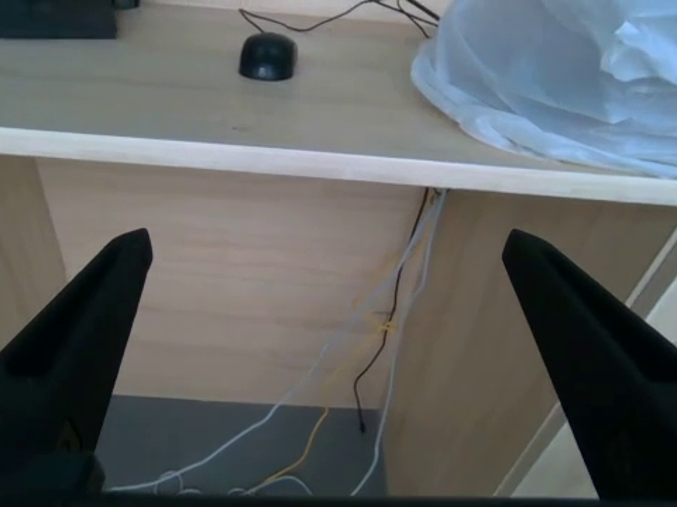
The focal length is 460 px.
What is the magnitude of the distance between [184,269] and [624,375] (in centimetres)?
90.5

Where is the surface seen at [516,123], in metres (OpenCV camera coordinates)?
(0.116, -0.086, 0.314)

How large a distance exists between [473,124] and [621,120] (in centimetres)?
8.7

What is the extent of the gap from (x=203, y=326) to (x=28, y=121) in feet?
2.578

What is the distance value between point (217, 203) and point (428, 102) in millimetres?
520

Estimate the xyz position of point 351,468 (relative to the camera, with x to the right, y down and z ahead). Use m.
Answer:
(0.027, 0.514, 1.084)

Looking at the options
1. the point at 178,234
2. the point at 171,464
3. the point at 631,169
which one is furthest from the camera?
the point at 171,464

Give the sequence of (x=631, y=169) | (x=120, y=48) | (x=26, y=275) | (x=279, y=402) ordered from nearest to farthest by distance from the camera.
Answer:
1. (x=631, y=169)
2. (x=120, y=48)
3. (x=26, y=275)
4. (x=279, y=402)

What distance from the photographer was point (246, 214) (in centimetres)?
83.9

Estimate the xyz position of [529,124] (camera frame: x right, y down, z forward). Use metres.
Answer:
(0.123, -0.084, 0.310)

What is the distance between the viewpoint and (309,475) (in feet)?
3.475

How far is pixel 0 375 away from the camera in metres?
0.072

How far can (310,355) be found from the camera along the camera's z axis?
107.7cm

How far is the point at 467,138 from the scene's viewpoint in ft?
1.099

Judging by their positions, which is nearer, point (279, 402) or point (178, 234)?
point (178, 234)

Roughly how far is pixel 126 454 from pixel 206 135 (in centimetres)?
102.6

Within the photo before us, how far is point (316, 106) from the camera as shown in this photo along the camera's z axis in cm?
36.1

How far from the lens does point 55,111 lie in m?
0.295

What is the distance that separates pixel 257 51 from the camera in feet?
1.309

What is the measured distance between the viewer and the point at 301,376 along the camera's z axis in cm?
112.8

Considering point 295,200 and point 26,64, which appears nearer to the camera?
point 26,64

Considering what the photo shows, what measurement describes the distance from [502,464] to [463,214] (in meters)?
0.356

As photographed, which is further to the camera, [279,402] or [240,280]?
[279,402]
